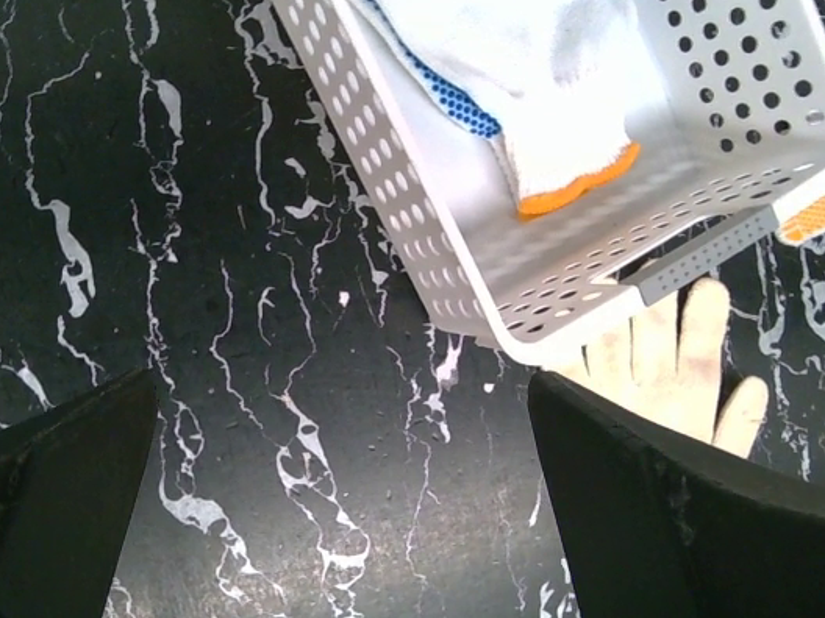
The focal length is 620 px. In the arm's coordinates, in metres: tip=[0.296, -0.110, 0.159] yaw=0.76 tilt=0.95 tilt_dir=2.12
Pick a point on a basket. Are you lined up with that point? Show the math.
Basket: at (742, 119)
Where the gripper would land if lowered vertically: (257, 362)
Gap right in the picture ≈ 0.245 m
Gap up in the picture ≈ 0.127 m
Picture right, in the arm's axes = (cos(yaw), sin(yaw)) = (cos(0.76), sin(0.76)) = (0.725, 0.689)
Picture up, in the arm's axes = (-sin(yaw), cos(yaw)) = (-0.689, 0.725)
Move = gap right × picture right + gap up × picture up = 0.245 × (0.725, 0.689) + 0.127 × (-0.689, 0.725) = (0.090, 0.261) m
Goal = tip + move = (0.296, -0.110) + (0.090, 0.261) = (0.386, 0.151) m
Length of the move = √(0.090² + 0.261²) = 0.276 m
Lined up (within 0.02 m)? 0.276 ≥ 0.02, so no
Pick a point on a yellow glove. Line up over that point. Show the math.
Yellow glove: at (657, 365)
Where the gripper would land if lowered vertically: (257, 362)
Gap right in the picture ≈ 0.221 m
Gap up in the picture ≈ -0.003 m
Picture right, in the arm's axes = (cos(yaw), sin(yaw)) = (cos(0.76), sin(0.76)) = (0.725, 0.689)
Picture up, in the arm's axes = (-sin(yaw), cos(yaw)) = (-0.689, 0.725)
Move = gap right × picture right + gap up × picture up = 0.221 × (0.725, 0.689) + (-0.003) × (-0.689, 0.725) = (0.162, 0.150) m
Goal = tip + move = (0.296, -0.110) + (0.162, 0.150) = (0.458, 0.040) m
Length of the move = √(0.162² + 0.150²) = 0.221 m
Lined up to begin with (within 0.02 m)? 0.221 ≥ 0.02, so no
